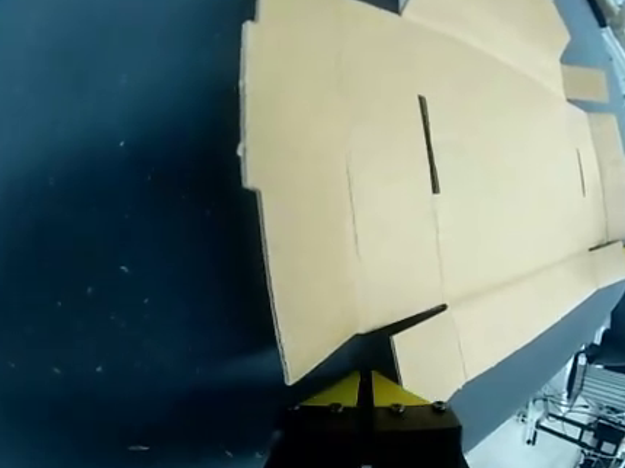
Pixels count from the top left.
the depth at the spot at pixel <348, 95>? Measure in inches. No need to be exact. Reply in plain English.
In this image, the depth of the spot at pixel <348, 95> is roughly 4 inches.
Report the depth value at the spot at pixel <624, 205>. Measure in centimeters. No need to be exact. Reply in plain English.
The camera is separated from the spot at pixel <624, 205> by 19 centimeters.
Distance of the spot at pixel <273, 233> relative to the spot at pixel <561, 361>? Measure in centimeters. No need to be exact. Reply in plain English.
The spot at pixel <561, 361> and the spot at pixel <273, 233> are 25 centimeters apart.
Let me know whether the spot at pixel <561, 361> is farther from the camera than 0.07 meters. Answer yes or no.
yes
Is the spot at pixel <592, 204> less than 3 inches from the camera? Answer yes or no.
no
